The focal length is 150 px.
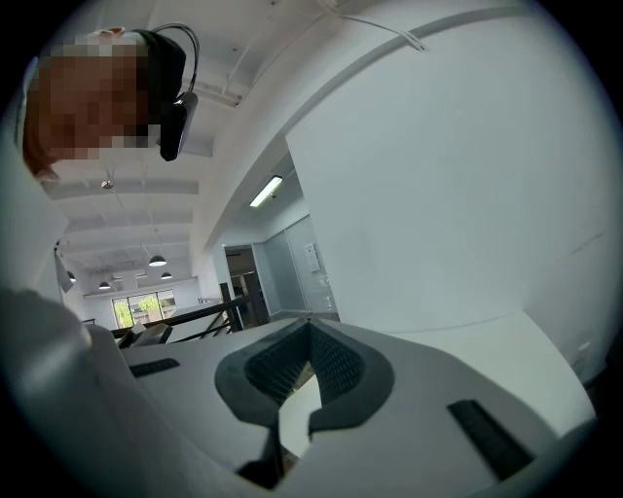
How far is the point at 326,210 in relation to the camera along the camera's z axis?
80.1 cm

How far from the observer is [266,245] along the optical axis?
5036 millimetres

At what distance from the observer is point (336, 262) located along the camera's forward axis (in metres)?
0.793

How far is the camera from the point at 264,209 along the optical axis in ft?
15.232

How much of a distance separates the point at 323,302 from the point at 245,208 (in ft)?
12.645

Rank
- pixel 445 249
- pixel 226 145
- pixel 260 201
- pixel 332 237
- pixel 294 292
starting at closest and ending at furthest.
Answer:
1. pixel 445 249
2. pixel 332 237
3. pixel 226 145
4. pixel 260 201
5. pixel 294 292

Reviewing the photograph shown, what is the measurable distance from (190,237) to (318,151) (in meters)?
6.725

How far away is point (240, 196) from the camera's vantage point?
5.371 ft

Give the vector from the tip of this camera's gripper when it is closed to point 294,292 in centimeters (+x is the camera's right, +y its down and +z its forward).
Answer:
(-48.2, 134.8, 436.4)

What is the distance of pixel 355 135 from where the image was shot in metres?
0.620

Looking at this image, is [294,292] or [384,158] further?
[294,292]

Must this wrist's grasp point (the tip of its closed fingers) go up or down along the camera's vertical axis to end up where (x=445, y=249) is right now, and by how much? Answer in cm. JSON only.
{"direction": "up", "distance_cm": 4.5}

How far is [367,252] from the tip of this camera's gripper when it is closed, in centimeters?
63.1

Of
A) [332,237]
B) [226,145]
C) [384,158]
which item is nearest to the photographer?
[384,158]

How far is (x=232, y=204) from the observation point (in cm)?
174.3

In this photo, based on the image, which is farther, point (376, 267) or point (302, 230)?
point (302, 230)

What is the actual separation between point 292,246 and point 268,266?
1518mm

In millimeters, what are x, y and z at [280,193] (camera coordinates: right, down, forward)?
(-829, -1544, 3982)

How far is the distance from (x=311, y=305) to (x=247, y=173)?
377.7 centimetres

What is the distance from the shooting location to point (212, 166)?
2.160m

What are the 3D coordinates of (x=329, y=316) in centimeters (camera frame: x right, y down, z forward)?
(49.8, 178.0, 356.4)

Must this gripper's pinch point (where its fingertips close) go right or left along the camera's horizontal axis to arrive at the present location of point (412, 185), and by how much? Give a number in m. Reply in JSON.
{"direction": "right", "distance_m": 0.422}

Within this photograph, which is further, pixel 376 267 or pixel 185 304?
pixel 185 304

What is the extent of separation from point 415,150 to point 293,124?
84.1 cm

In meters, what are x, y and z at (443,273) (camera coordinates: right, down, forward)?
(0.526, 0.104, 0.460)

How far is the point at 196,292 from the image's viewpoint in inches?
261.42

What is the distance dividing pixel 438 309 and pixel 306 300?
4.024 meters
